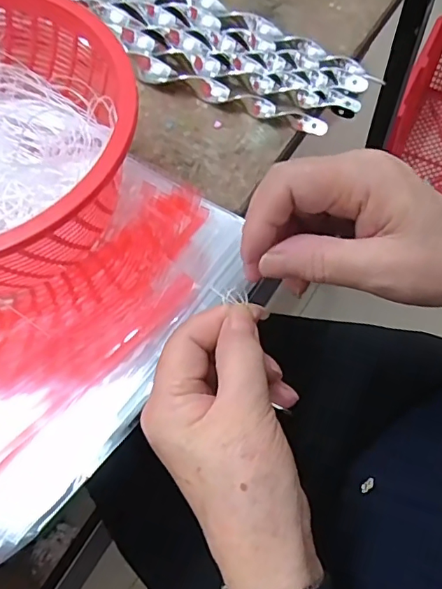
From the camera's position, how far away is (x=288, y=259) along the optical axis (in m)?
0.239

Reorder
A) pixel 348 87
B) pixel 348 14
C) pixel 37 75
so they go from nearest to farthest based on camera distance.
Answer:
pixel 37 75, pixel 348 87, pixel 348 14

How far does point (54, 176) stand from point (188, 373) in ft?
0.472

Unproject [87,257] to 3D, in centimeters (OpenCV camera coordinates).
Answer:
(-7.8, -2.0, 31.9)

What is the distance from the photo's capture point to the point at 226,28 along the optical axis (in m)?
0.404

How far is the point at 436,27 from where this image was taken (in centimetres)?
122.5

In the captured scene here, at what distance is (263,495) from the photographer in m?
0.203

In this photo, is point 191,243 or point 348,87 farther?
point 348,87

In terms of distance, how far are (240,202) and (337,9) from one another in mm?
204

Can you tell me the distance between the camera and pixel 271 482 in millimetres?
206

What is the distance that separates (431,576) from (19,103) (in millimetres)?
360

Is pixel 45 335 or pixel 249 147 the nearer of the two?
pixel 45 335

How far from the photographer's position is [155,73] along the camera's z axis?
0.393 metres

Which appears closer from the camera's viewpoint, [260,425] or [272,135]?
[260,425]

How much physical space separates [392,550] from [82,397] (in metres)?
0.188

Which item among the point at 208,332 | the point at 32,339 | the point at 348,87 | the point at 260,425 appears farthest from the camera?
the point at 348,87

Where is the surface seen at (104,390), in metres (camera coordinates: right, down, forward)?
(-0.062, 0.053, 0.281)

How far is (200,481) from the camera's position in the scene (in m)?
0.210

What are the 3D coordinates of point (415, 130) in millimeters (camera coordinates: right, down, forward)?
(494, -407, 1293)

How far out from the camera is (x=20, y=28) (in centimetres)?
32.3

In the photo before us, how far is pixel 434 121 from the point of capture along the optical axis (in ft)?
4.281

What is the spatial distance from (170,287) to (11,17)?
0.174m
